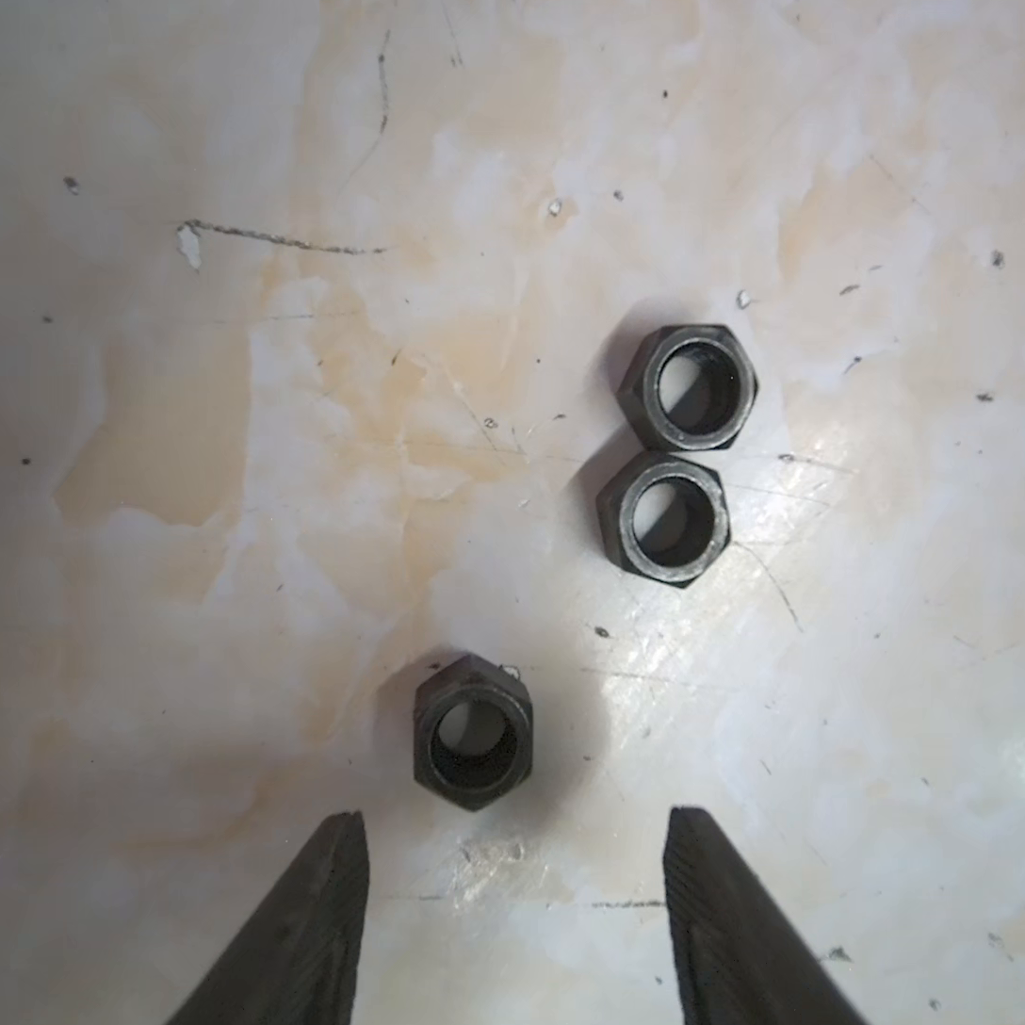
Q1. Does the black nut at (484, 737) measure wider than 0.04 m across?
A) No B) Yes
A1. A

